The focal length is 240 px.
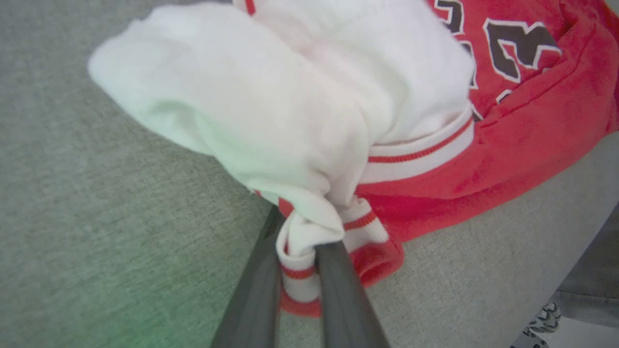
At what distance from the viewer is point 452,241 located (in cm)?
12.2

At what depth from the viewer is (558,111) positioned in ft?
0.48

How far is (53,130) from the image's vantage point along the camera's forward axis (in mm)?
76

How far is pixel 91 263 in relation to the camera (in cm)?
7.4

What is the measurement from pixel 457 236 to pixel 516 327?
3.10 inches

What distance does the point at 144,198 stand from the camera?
0.08m

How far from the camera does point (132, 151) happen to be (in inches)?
3.19

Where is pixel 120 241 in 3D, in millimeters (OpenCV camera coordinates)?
(-62, 25, 77)

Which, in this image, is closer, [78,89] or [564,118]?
[78,89]

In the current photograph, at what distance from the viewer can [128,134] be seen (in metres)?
0.08

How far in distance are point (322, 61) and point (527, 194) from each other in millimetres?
156

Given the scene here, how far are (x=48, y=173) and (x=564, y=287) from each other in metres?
0.30

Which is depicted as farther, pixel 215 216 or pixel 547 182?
pixel 547 182

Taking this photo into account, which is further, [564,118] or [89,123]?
[564,118]

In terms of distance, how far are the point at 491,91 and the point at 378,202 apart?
0.10 meters

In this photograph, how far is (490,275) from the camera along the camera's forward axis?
0.423 feet

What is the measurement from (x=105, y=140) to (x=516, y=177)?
7.74 inches

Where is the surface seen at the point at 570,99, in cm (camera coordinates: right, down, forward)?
(17.6, -4.6, 15.0)

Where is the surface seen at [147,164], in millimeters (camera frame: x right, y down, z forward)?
(-56, -1, 82)

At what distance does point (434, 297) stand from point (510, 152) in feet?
0.29

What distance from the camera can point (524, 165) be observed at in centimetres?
13.1
